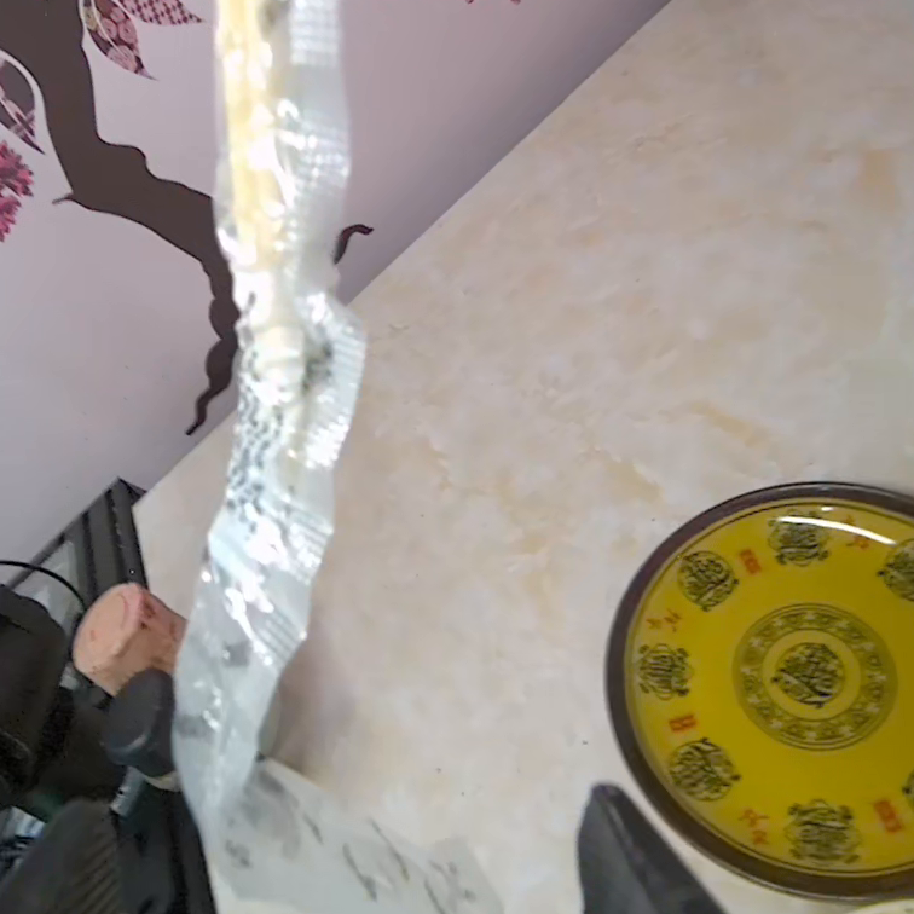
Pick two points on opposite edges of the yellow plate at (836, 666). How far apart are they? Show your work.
Physical size ≈ 14.5 cm
Opposite edges: (824, 895), (851, 485)
Size in the image = sqrt((851 - 824)^2 + (895 - 485)^2) = 411 px
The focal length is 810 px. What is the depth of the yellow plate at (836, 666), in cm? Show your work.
Depth = focal length * physical size / size in the image = 810 * 14.5 / 411 = 28.6 cm
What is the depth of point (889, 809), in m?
0.271
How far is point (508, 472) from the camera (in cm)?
48.3
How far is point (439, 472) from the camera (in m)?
0.519
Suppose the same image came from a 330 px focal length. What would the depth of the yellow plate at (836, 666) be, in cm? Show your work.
Depth = focal length * physical size / size in the image = 330 * 14.5 / 411 = 11.6 cm
